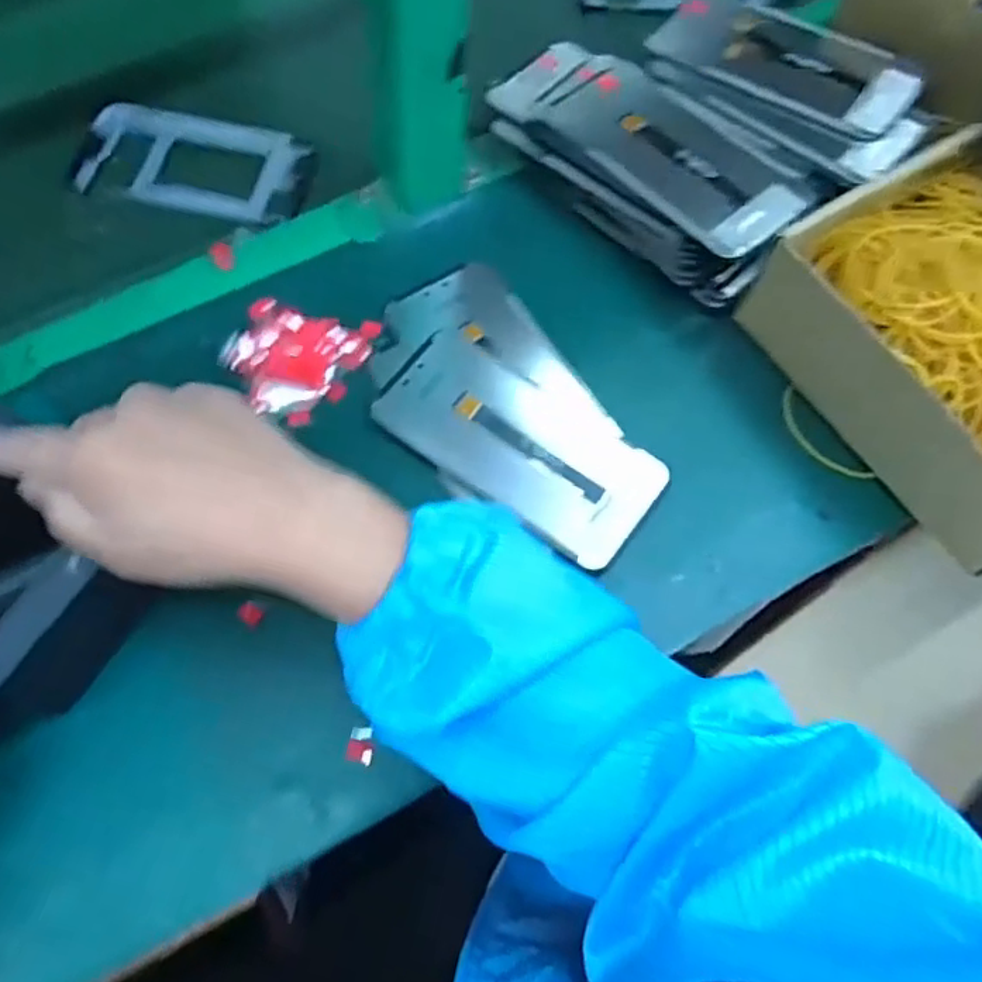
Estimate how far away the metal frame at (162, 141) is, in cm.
55.2
